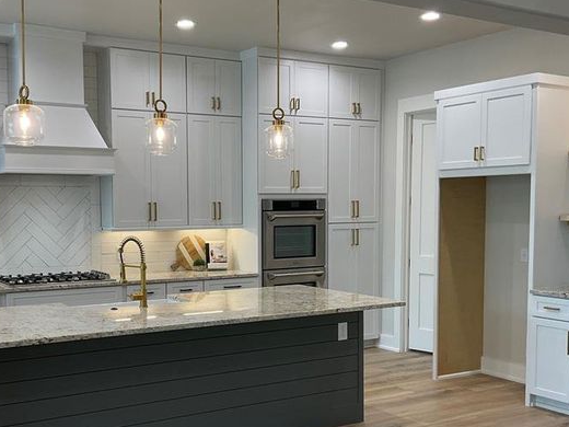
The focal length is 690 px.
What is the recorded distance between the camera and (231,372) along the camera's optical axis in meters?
4.19

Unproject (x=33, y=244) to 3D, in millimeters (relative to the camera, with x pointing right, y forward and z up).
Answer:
(-2189, 5855, -269)

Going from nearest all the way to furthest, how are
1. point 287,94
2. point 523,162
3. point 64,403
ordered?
point 64,403, point 523,162, point 287,94

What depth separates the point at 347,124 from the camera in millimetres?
7079

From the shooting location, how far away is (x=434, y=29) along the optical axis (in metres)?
5.98

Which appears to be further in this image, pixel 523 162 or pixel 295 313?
pixel 523 162

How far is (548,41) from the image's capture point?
5.82 metres

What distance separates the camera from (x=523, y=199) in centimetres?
604

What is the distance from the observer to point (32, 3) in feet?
16.1

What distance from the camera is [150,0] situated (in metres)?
4.91

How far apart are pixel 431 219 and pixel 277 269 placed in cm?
169

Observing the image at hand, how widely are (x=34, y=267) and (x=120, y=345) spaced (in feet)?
8.02

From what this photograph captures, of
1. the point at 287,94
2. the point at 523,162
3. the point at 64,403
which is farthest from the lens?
the point at 287,94

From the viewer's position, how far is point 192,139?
252 inches

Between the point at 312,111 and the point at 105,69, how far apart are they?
79.8 inches

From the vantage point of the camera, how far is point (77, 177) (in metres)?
6.06

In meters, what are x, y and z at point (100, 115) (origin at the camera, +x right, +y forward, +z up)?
(-1.65, 6.12, 0.88)

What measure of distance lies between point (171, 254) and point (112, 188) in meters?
0.97

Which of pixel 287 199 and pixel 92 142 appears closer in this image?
pixel 92 142

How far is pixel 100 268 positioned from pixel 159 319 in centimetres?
257

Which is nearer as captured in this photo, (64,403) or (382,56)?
(64,403)

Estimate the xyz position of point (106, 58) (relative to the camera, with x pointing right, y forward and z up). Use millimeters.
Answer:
(-1552, 5989, 1348)

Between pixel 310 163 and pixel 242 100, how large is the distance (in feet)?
2.96
